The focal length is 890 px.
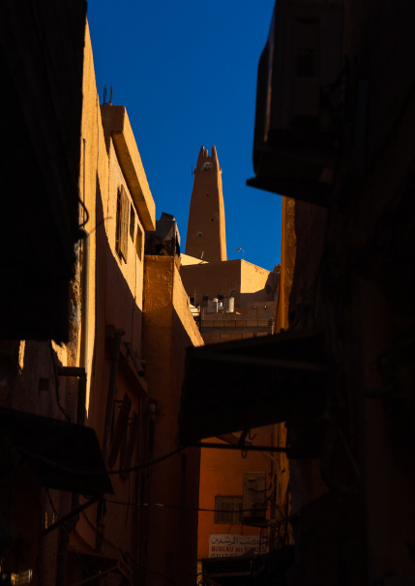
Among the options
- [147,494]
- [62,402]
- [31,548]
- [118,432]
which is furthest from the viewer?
[147,494]

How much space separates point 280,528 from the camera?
1577cm

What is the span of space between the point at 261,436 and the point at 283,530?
1184 centimetres

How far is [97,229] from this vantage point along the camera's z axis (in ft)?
41.8

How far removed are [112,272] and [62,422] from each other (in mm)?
7250

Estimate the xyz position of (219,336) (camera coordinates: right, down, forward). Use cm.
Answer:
(40, 150, 3084)

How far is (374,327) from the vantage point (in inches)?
200

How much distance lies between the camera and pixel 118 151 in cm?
1588

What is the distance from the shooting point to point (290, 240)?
13.6 meters

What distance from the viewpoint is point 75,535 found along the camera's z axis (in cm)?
1118

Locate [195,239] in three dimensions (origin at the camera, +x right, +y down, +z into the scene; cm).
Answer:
(-78, -363, 5989)

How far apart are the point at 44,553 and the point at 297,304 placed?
377 centimetres

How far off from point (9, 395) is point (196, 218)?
176 feet

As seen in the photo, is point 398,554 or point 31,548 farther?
point 31,548

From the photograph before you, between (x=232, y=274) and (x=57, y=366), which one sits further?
(x=232, y=274)

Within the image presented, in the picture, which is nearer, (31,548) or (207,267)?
(31,548)

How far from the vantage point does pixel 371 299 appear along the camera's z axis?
5.12m

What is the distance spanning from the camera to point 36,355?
28.8ft

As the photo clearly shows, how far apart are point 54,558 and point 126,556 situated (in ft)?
17.3

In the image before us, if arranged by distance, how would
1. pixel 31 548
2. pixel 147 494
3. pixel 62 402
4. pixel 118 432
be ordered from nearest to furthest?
1. pixel 31 548
2. pixel 62 402
3. pixel 118 432
4. pixel 147 494

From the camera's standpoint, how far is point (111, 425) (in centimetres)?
1395

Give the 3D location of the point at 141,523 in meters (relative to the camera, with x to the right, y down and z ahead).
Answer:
(-1.23, 4.32, 16.57)

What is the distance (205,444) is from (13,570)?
3.14 meters
